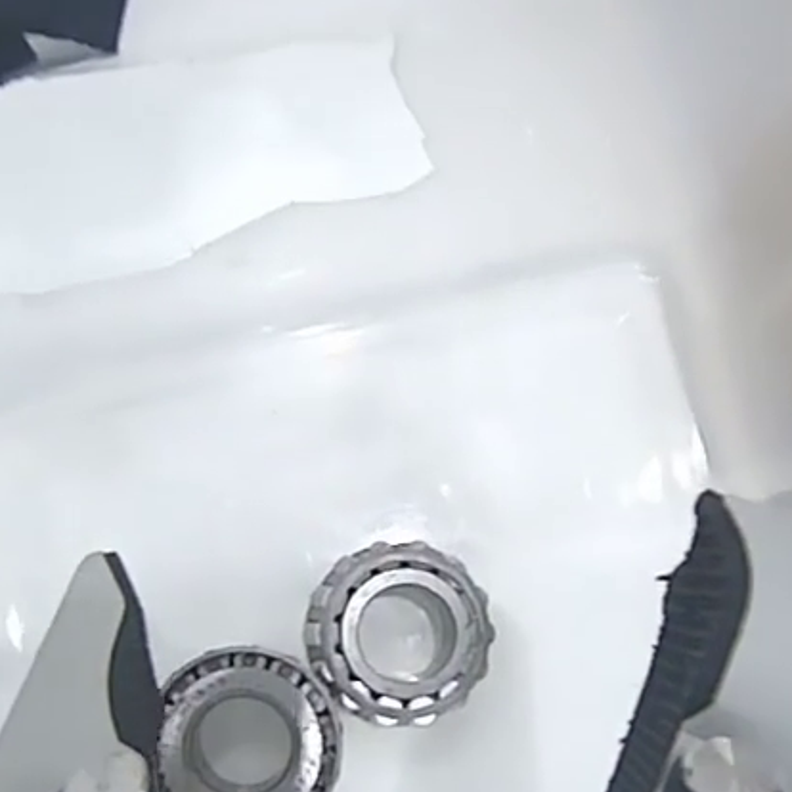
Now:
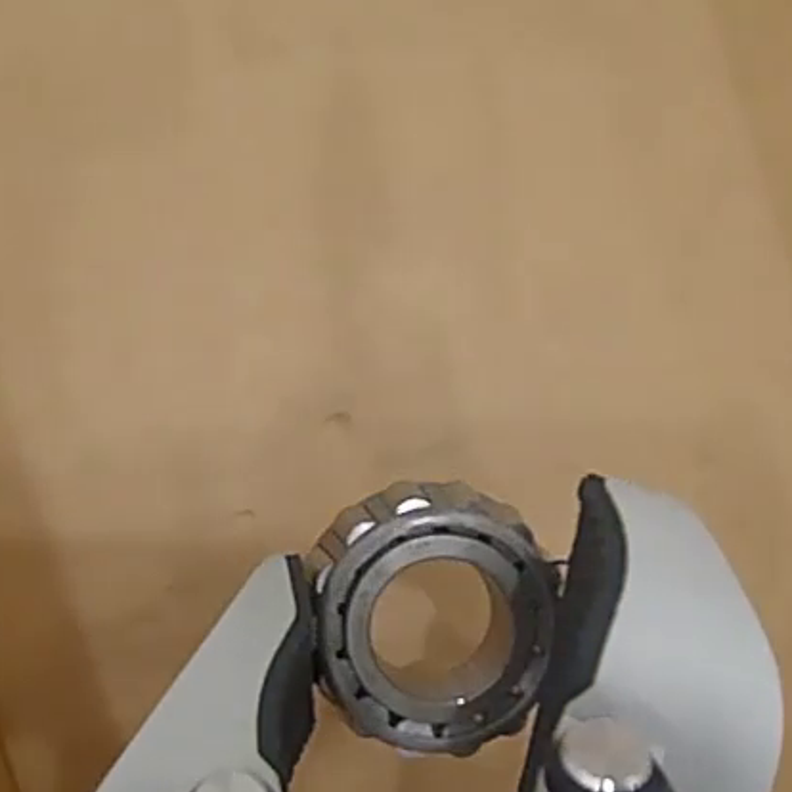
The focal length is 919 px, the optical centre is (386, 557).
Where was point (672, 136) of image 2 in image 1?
out of view
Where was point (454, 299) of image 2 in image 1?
out of view
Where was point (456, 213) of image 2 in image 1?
out of view
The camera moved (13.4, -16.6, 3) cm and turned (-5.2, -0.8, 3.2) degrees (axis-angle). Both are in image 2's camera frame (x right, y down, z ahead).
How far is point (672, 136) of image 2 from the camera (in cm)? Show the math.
In image 1: out of view, so can't triangulate
Depth ≈ 16.7 cm
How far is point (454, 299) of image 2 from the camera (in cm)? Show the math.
In image 1: out of view, so can't triangulate
Depth ≈ 16.5 cm
